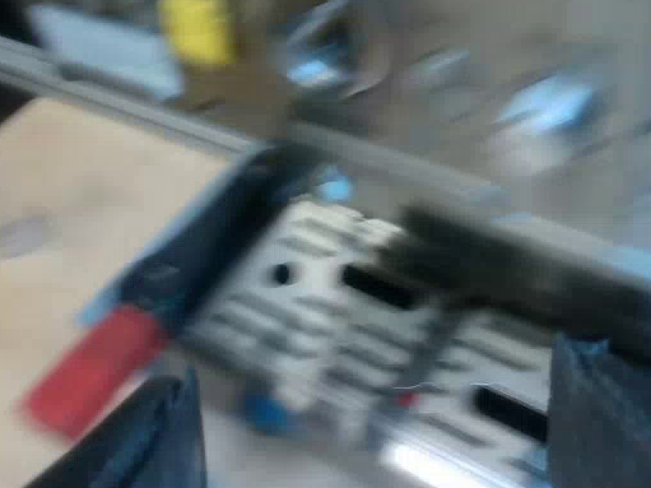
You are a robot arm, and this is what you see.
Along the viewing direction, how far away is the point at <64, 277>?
59.5 centimeters.
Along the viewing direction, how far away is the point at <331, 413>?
40.4 centimeters.
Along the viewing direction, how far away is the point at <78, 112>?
73.9 centimeters.
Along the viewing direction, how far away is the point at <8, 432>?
50.8 centimeters.
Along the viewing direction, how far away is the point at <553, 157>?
35.1 centimeters.
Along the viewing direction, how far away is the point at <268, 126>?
46.5 centimeters.
